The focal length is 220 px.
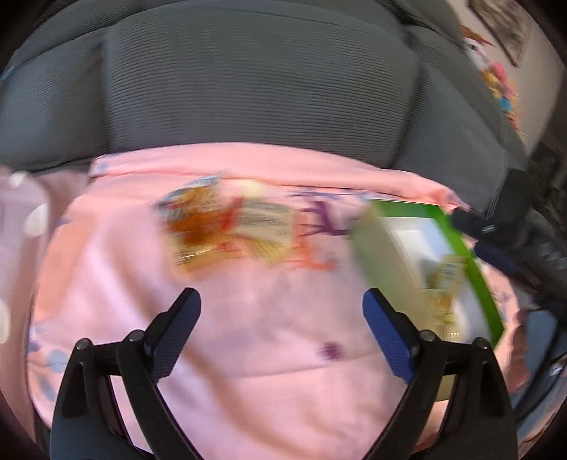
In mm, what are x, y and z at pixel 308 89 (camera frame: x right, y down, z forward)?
(41, -241, 310)

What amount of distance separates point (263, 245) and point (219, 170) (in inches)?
6.33

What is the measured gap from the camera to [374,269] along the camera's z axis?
0.250 metres

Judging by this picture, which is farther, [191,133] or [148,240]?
[191,133]

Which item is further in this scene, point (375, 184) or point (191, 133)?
point (375, 184)

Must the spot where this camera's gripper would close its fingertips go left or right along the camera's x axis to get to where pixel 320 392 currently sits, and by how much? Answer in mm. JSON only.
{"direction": "right", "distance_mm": 36}

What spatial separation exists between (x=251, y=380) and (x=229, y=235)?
160mm

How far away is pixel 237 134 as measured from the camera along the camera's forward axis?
337 mm

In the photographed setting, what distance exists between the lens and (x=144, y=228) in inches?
9.78

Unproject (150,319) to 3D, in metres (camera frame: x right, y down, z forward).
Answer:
(-0.138, 0.090, 0.179)

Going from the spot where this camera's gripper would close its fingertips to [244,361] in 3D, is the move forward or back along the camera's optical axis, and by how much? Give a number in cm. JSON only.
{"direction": "forward", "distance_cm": 4.9}

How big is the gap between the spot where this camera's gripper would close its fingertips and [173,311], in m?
0.068

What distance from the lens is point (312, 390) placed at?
169mm

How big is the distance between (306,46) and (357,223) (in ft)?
1.004

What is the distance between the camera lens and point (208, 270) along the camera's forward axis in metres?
0.235

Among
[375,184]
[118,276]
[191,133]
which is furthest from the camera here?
[375,184]

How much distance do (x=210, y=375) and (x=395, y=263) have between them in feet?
0.730

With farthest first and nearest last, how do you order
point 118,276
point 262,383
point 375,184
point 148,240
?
point 375,184
point 148,240
point 118,276
point 262,383

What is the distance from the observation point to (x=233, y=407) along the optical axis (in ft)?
0.475

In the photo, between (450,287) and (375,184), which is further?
(375,184)

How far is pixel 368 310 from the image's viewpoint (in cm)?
10.5

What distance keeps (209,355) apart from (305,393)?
100mm

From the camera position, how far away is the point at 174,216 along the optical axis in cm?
17.2

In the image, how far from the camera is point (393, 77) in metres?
0.312

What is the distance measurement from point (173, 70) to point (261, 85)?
152 millimetres

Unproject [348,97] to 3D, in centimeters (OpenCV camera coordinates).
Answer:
(11.7, -24.3, 32.8)

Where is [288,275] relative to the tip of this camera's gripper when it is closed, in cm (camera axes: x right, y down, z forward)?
(0.5, 1.6, 12.1)
